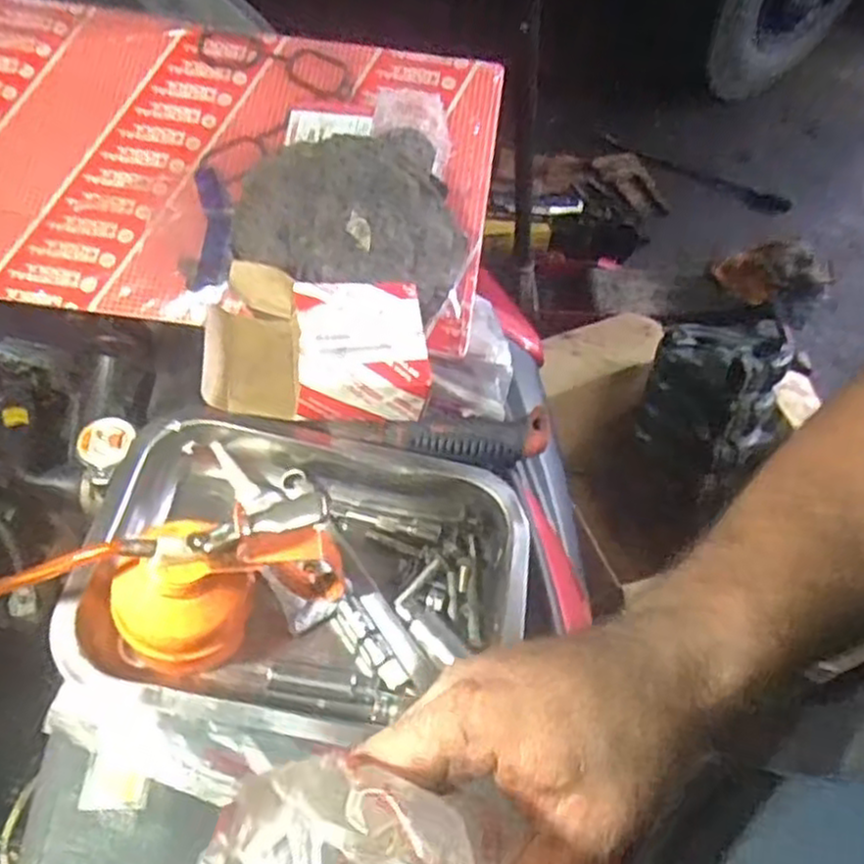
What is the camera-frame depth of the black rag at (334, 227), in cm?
59.8
